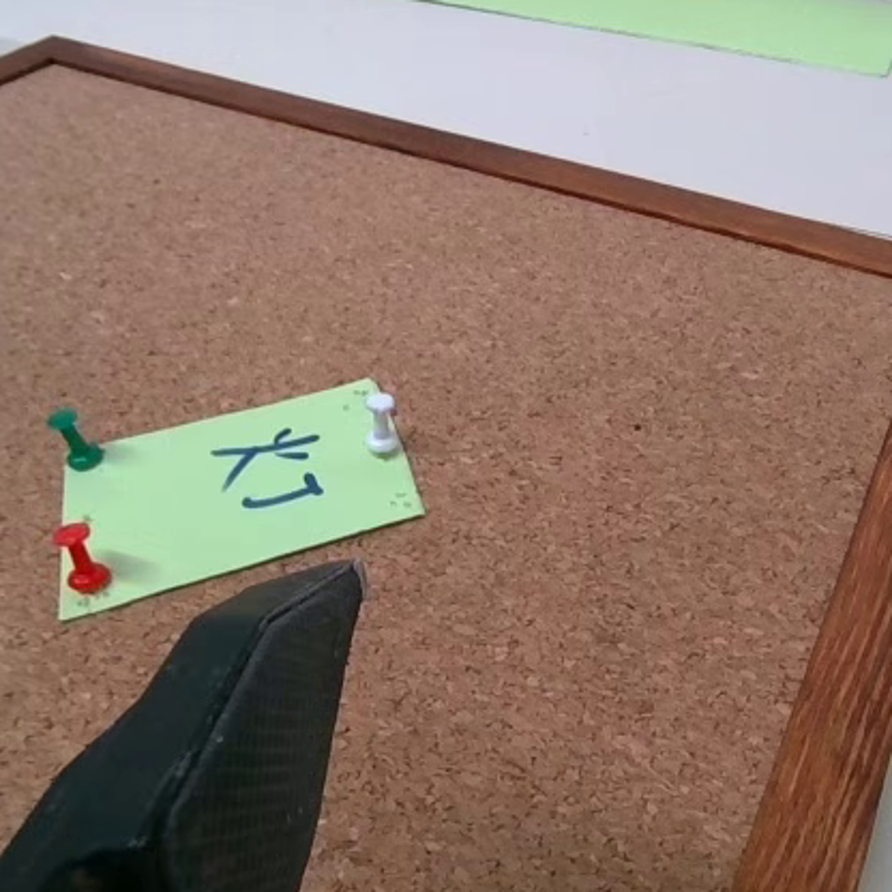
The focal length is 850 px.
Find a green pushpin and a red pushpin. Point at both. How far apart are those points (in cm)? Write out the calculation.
Green pushpin: pixel (76, 438), depth ≈ 18.8 cm
Red pushpin: pixel (80, 556), depth ≈ 16.4 cm
Offset across the image ≈ 2.9 cm
Depth offset = 18.8 - 16.4 = 2.4 cm
Straight-line distance = √(offset across the image² + depth offset²) = √(2.9² + 2.4²) = 3.8 cm
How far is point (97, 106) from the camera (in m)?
0.32
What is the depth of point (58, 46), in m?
0.35
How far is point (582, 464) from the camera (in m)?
0.20
